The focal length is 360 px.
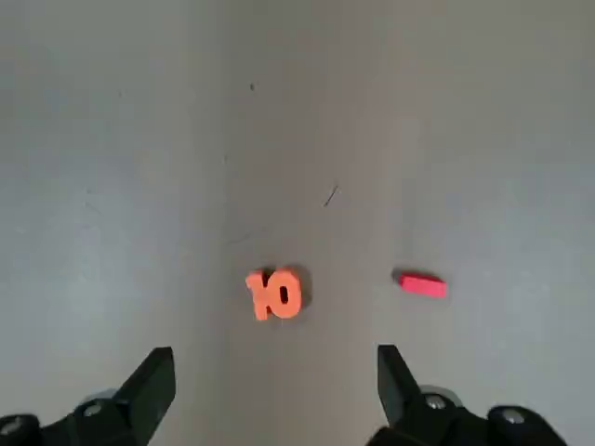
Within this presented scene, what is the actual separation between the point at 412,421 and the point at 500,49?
0.254 meters

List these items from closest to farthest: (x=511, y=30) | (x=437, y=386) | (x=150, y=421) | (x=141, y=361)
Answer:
(x=150, y=421) < (x=511, y=30) < (x=437, y=386) < (x=141, y=361)

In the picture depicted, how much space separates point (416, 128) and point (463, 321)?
15.1 centimetres

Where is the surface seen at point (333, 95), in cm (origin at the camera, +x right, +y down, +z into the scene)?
(2.5, -9.3, 25.9)

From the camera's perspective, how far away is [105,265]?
0.294 metres

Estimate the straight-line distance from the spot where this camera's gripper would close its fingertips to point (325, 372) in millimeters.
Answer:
152

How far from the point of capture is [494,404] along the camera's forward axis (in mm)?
281

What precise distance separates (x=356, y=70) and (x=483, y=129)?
0.327 ft

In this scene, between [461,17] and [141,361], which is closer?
[461,17]

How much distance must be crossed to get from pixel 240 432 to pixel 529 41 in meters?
0.371

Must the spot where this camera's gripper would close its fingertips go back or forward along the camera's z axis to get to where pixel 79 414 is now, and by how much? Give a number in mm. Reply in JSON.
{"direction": "back", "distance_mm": 60}

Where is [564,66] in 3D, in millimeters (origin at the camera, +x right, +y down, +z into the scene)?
(180, -107, 242)

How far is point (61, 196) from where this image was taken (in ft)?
0.948

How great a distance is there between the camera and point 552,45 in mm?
241

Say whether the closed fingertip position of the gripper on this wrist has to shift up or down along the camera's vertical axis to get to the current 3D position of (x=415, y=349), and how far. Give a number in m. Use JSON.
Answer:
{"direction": "down", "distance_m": 0.044}

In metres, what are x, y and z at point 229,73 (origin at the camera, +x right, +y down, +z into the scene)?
(-0.051, -0.111, 0.263)

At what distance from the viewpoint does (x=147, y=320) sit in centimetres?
29.8

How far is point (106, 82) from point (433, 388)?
349 mm

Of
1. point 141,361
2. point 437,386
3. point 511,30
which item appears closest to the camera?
point 511,30

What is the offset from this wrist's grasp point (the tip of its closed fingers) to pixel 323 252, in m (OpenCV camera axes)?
(0.027, -0.033, 0.121)

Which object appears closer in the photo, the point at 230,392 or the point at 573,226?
the point at 573,226

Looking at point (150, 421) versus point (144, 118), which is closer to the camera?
point (150, 421)

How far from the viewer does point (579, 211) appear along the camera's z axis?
0.255 m

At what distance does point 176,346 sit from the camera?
0.981 ft

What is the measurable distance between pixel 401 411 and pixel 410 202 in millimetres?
183

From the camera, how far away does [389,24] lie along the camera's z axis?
0.815 ft

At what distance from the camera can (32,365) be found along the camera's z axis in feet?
1.026
